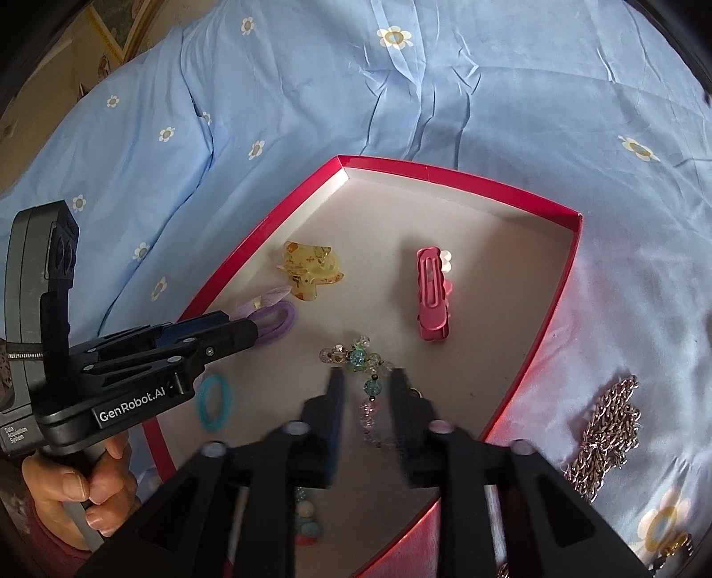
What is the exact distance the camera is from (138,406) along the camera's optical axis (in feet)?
0.24

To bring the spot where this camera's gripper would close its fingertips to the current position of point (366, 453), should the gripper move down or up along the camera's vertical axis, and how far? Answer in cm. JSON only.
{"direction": "down", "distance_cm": 3.7}

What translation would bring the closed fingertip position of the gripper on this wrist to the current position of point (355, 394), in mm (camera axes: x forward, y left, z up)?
(10, 4, -11)

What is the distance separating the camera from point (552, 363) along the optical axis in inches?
4.35

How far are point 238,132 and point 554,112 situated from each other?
23.66 inches

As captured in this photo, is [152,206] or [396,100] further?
[152,206]

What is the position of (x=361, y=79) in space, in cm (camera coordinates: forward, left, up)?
(29.7, 0.1, 32.5)

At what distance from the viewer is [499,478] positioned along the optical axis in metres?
0.06

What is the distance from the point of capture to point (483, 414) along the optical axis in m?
0.11

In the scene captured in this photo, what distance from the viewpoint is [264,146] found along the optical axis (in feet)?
1.40

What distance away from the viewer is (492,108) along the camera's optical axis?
8.95 inches

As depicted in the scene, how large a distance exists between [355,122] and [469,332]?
0.34 m

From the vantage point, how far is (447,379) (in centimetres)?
12.7

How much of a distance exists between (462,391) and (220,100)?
28.89 inches

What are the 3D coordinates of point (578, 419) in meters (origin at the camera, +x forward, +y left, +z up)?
(0.090, -0.102, -0.055)

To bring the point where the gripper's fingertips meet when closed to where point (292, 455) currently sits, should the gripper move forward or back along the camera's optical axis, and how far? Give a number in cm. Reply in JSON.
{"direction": "back", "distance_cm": 6.1}

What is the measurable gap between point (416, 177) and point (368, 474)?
20.0 cm

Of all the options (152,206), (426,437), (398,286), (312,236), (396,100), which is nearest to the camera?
(426,437)

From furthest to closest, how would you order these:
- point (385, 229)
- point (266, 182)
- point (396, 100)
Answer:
1. point (266, 182)
2. point (396, 100)
3. point (385, 229)

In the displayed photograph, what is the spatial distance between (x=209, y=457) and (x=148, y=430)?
0.520 feet

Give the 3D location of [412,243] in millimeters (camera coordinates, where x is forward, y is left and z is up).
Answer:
(179, -34, 41)

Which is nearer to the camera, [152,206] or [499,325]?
[499,325]

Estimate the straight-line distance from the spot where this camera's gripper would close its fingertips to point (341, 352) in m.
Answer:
0.03

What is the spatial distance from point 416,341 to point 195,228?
16.84 inches

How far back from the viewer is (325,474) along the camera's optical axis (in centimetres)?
6.4

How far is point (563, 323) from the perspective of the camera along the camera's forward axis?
0.385 ft
